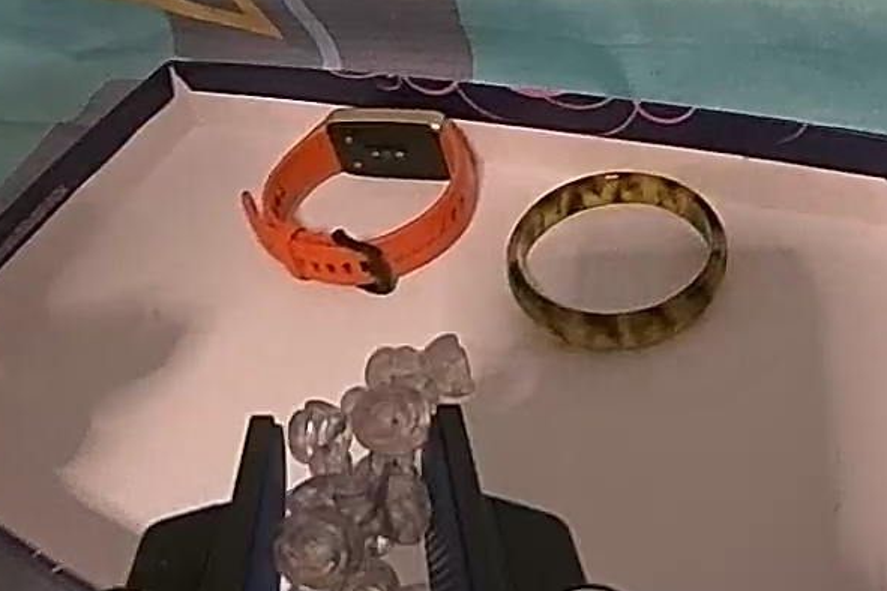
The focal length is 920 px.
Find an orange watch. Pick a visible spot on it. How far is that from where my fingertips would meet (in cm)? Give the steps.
Where the fingertips would meet: pixel (352, 466), depth ≈ 12.9 cm
Orange watch: pixel (395, 144), depth ≈ 29.8 cm
Forward = object depth − fingertip depth = 29.8 − 12.9 = 16.9 cm
Right of the fingertips ≈ 1.5 cm
Down from the fingertips ≈ -5.9 cm
Distance = √(forward² + right² + down²) = √(16.9² + 1.5² + (-5.9)²) = 18.0 cm
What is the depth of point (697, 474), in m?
0.196
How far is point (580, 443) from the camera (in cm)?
21.2
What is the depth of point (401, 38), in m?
0.373
